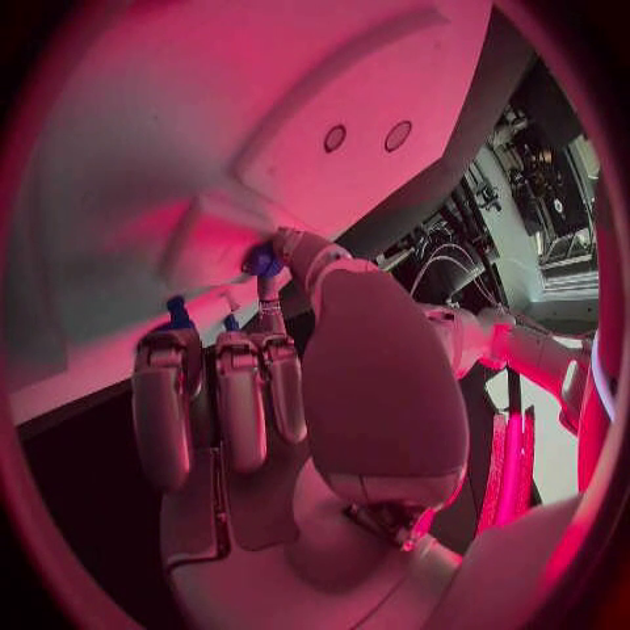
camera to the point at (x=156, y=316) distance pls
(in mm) The point at (x=156, y=316) sits about 108 mm away.
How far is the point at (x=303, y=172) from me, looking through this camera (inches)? Looks like 3.1 in.
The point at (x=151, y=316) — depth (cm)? 10.2 cm.
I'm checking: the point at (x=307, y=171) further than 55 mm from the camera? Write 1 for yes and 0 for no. 1
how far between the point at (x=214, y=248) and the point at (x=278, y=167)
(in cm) Around 5.0 cm.
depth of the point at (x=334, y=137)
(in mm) It's roughly 67 mm from the lens.
